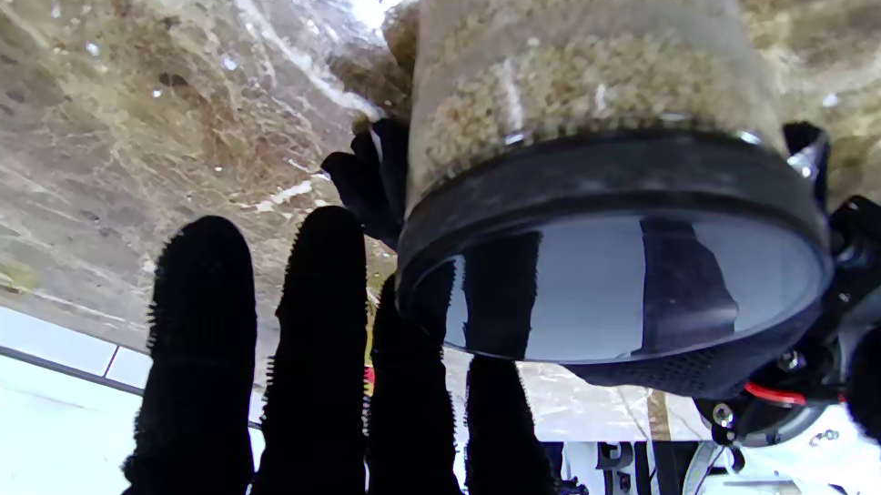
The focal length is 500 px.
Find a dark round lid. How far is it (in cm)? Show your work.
Location: (625, 247)
Opposite edges: (401, 270), (824, 228)
Apparent size = sqrt((824 - 401)^2 + (270 - 228)^2) = 425 px
Physical size ≈ 7.8 cm
Distance from the camera = focal length * physical size / apparent size = 500 * 7.8 / 425 = 9.2 cm
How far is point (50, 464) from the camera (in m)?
0.510
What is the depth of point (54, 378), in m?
0.516
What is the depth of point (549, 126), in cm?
9.3
